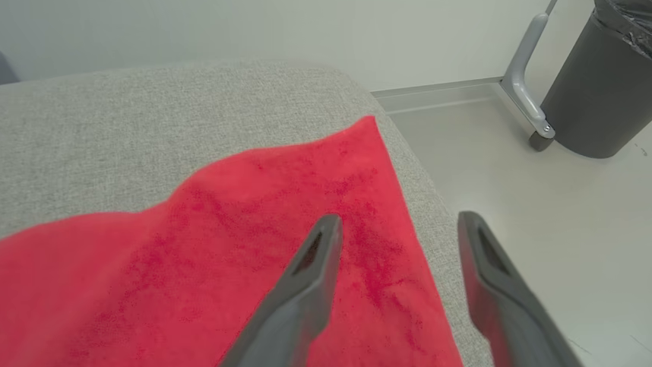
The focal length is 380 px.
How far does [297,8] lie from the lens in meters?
0.629

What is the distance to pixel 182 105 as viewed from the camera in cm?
31.8

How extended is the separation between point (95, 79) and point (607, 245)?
32.05 inches

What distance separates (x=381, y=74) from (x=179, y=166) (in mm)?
598

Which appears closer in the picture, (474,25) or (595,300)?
(595,300)

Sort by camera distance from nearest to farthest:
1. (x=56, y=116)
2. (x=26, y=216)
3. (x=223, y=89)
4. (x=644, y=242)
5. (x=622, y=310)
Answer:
(x=26, y=216) → (x=56, y=116) → (x=223, y=89) → (x=622, y=310) → (x=644, y=242)

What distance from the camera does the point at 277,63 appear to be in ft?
1.286

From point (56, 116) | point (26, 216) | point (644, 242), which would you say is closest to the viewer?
point (26, 216)

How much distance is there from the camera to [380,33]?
71.6 cm

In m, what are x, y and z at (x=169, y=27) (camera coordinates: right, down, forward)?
(-0.225, -0.227, 0.592)

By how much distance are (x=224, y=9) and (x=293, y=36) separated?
0.383 ft

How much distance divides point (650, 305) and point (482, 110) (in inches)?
21.18

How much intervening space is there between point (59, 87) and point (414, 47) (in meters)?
0.628

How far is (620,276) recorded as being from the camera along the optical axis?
1.985 ft

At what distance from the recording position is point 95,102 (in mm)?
312

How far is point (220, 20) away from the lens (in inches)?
23.89

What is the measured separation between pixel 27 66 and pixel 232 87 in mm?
405

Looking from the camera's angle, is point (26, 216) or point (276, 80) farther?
point (276, 80)

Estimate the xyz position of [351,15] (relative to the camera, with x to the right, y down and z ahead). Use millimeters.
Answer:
(47, -294, 667)

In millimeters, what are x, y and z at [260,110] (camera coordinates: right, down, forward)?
(-52, -60, 327)

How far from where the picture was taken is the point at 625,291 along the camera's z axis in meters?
0.590

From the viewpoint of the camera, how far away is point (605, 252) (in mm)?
636

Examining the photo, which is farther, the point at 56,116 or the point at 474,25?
the point at 474,25
